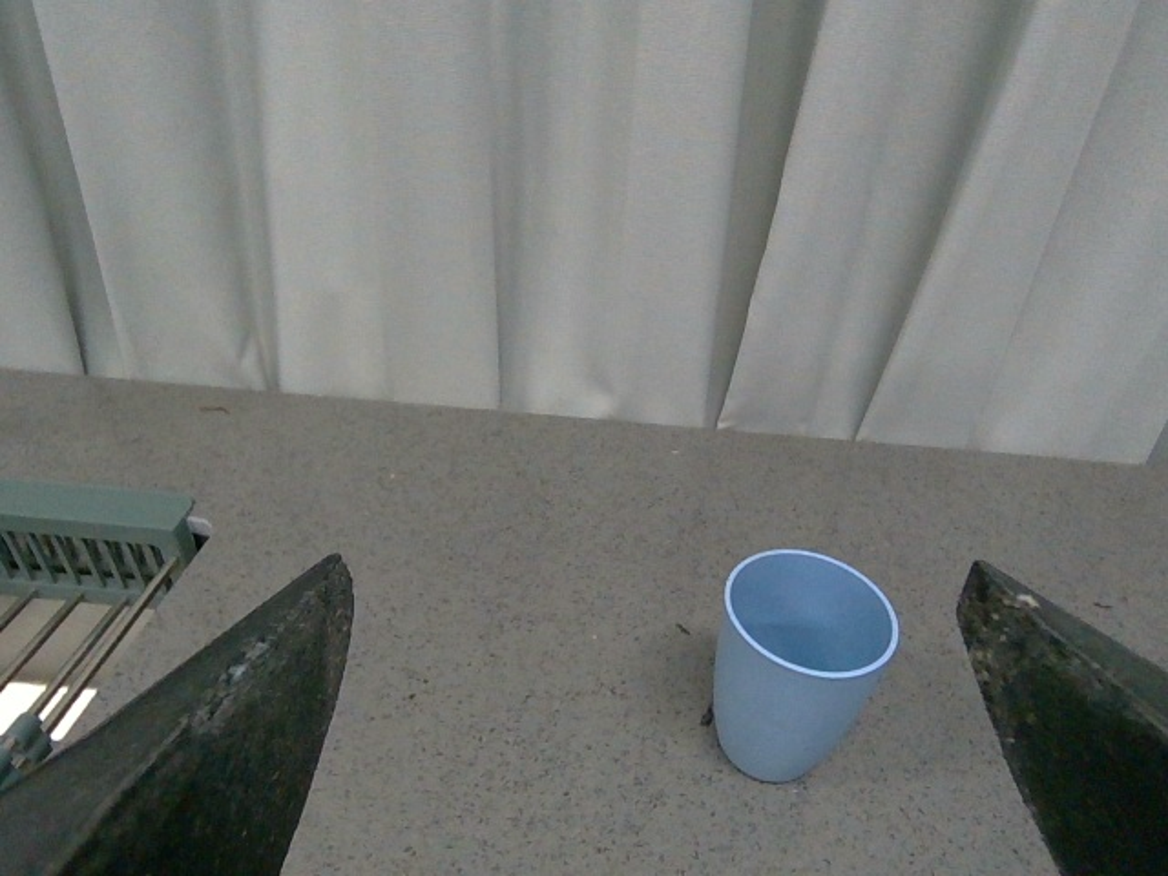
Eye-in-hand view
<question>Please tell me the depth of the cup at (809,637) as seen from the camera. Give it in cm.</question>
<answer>The z-distance from the camera to the cup at (809,637) is 38.7 cm.</answer>
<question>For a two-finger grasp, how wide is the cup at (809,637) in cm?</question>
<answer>From the image, the width of the cup at (809,637) is estimated at 7.4 cm.</answer>
